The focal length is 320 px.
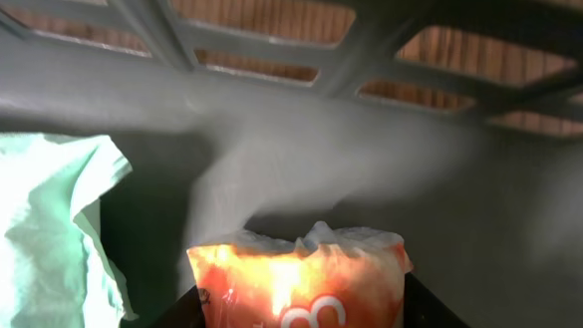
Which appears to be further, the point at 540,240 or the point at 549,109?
the point at 540,240

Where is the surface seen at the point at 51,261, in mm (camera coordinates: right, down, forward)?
(-49, 20, 66)

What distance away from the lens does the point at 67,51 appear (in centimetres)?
8.4

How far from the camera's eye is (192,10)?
0.090m

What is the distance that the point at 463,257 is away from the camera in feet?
0.333

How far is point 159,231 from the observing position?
0.305 ft

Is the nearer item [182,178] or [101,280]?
[101,280]

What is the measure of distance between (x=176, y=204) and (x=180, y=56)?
4.1 cm

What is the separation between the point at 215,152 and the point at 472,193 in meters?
0.080

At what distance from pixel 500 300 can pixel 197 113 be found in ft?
0.371

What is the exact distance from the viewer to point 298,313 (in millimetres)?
64

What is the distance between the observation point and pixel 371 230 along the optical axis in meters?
0.090

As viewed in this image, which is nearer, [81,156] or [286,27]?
[81,156]

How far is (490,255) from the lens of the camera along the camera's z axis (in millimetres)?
102

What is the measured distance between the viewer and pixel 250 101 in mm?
91

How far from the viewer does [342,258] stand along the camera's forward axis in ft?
0.215

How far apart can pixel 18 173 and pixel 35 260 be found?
17mm

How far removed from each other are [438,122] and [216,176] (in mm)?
67

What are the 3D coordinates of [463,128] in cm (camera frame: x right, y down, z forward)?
(5.3, -1.1, 9.6)

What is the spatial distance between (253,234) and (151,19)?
0.192 ft

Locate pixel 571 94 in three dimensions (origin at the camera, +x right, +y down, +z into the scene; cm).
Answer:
(5.4, -1.3, 6.0)
